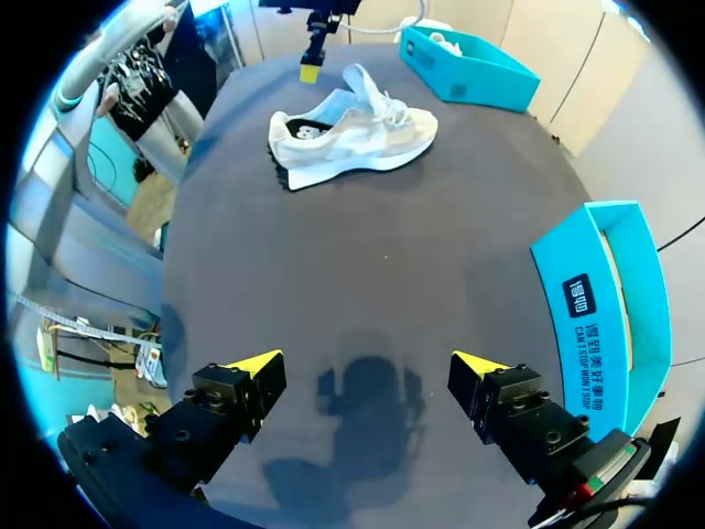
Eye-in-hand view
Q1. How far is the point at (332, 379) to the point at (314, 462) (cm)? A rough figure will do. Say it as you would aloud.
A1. Thirteen centimetres.

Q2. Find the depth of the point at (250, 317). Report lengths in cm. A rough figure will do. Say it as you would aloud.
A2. Twenty-nine centimetres.

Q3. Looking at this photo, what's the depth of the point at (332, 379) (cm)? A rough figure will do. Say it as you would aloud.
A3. Twenty-six centimetres.

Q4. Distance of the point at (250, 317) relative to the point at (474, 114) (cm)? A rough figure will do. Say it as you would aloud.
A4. Sixty-three centimetres.

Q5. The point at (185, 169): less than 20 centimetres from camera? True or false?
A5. False.

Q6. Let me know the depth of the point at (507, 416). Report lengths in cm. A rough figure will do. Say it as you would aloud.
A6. Six centimetres.

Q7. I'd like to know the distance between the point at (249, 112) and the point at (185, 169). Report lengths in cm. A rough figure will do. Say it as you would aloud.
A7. Twenty-two centimetres.

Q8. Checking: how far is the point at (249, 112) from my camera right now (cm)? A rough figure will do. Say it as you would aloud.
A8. Forty-four centimetres.

